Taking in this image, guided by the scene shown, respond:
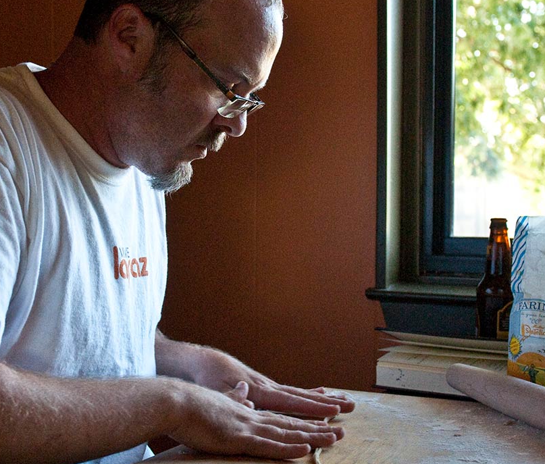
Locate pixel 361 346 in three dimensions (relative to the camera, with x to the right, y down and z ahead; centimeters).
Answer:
(20, 26, 192)

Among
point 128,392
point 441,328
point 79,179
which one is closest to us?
point 128,392

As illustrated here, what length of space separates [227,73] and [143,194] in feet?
1.02

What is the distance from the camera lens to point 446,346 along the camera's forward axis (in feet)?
5.63

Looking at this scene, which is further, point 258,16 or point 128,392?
point 258,16

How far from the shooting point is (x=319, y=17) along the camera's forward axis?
6.32 ft

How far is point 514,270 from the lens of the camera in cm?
145

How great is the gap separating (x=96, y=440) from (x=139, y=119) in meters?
0.54

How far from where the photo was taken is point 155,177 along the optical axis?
1.44 meters

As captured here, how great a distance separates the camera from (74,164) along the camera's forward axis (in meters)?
1.31

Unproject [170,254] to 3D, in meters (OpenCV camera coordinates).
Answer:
(-0.25, 0.06, 2.10)

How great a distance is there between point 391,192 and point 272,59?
0.62 meters

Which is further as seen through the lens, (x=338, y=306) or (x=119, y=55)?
(x=338, y=306)

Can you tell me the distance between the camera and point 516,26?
6.42ft

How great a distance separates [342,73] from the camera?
1.92 m

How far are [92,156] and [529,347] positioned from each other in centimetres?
75

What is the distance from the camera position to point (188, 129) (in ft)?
4.49

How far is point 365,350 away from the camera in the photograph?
1.92 m

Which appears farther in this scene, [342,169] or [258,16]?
[342,169]

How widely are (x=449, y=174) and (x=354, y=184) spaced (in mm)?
255

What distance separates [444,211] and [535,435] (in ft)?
2.84

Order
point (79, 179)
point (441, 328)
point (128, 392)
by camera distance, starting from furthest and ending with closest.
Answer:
point (441, 328) > point (79, 179) > point (128, 392)

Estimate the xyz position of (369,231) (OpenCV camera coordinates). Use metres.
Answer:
(0.21, 0.00, 1.91)
